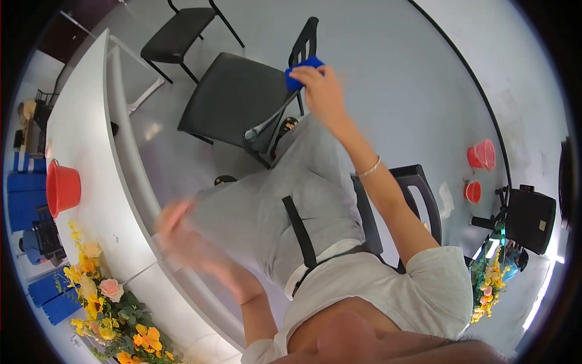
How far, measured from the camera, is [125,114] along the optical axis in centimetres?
49.3

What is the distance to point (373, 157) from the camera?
330mm

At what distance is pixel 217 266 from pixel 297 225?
34.6 centimetres

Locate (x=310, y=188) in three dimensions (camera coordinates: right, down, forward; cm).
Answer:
(7.0, 1.5, 57.2)

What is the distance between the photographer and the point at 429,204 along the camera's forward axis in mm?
368

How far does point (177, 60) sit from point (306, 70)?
0.756 meters

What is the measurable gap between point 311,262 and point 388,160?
144.4cm

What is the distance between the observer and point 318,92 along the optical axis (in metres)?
0.311

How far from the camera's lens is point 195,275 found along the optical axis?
0.490 meters

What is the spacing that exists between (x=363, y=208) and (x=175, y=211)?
2.037ft

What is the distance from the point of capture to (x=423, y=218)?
396 millimetres

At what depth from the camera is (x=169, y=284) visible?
358 millimetres

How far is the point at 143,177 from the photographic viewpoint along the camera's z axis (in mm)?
496

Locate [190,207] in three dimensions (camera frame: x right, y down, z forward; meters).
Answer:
(-0.106, 0.026, 0.182)

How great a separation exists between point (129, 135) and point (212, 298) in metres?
0.663

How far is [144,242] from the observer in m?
0.356

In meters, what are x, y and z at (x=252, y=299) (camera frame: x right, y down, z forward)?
(-0.080, 0.262, 0.360)
